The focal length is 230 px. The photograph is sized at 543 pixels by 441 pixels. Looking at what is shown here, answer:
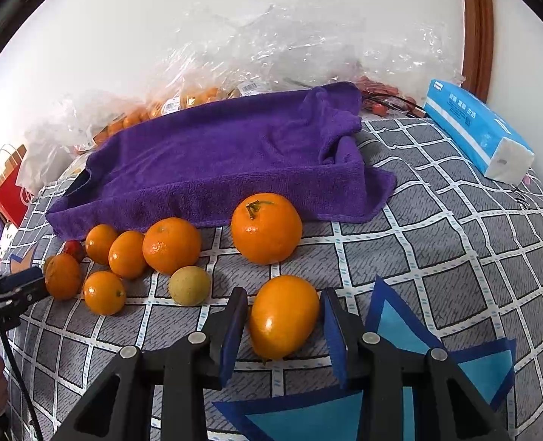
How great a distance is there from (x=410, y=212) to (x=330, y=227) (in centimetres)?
6.2

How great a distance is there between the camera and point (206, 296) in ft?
0.418

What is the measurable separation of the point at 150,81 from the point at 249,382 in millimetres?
587

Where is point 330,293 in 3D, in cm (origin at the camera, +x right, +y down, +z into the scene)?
(2.8, 3.5, 10.5)

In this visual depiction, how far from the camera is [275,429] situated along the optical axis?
0.070 metres

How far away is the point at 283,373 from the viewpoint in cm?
9.3

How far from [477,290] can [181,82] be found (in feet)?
1.667

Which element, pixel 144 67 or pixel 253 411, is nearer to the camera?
pixel 253 411

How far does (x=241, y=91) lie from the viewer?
1.097 ft

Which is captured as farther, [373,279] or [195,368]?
[373,279]

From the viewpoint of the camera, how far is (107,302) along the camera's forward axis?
0.117m

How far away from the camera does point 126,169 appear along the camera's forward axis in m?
0.264

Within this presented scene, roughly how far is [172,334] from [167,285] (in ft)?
0.119

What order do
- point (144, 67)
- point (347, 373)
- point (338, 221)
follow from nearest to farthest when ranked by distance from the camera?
point (347, 373) < point (338, 221) < point (144, 67)

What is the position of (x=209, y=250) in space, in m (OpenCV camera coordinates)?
(-0.043, 0.020, 0.158)

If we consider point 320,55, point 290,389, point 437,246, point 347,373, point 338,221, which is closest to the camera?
point 347,373

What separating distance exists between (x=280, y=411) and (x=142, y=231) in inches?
6.46

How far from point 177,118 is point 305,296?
0.318 metres

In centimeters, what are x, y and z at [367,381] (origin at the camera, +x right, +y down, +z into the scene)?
(3.1, 5.2, 5.7)

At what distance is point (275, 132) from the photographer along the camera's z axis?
0.257 m

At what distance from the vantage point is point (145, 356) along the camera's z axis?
6.6 centimetres

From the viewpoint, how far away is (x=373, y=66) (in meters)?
0.319

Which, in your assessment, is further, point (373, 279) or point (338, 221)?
point (338, 221)
